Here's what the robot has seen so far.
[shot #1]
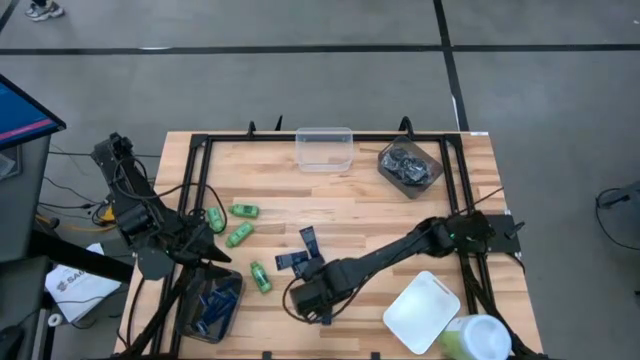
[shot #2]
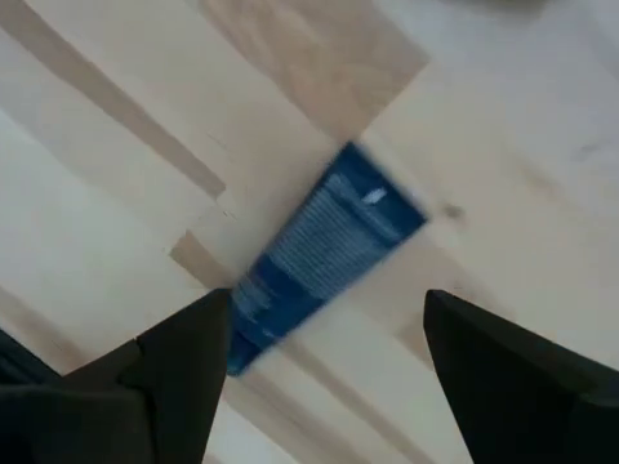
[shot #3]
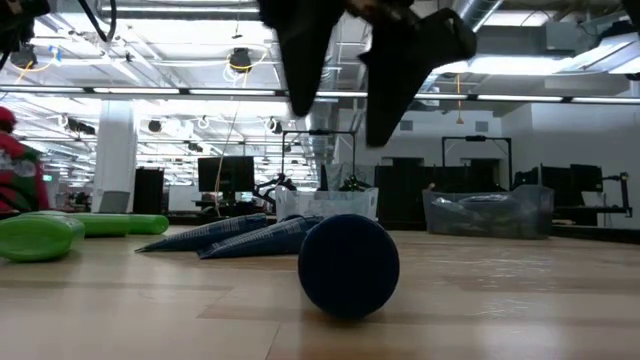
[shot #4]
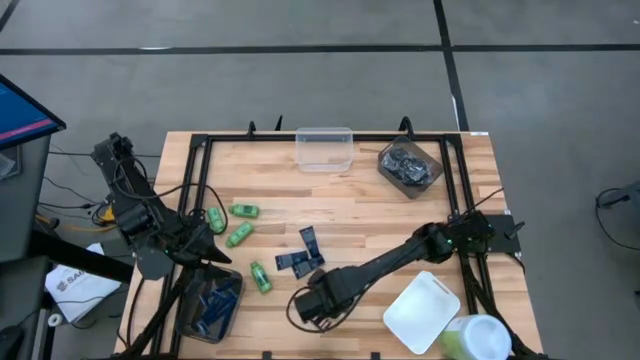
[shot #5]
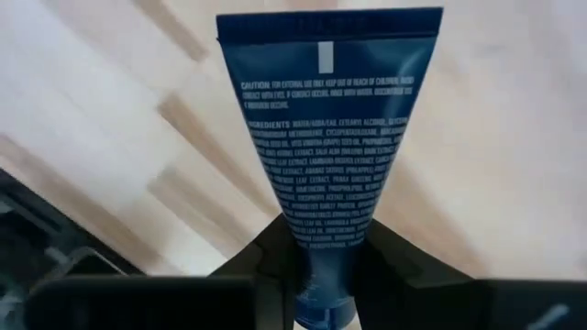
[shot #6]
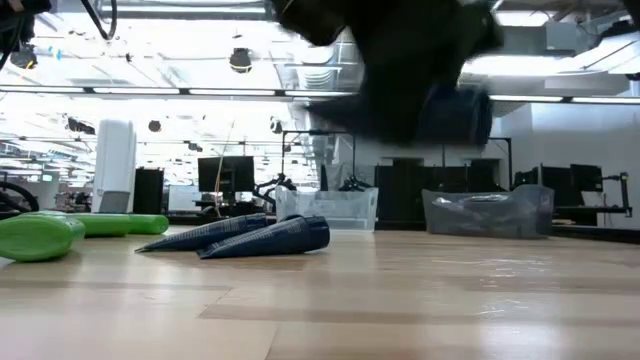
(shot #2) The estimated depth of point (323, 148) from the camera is 0.17 meters.
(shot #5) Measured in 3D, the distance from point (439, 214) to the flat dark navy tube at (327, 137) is 0.14 meters.
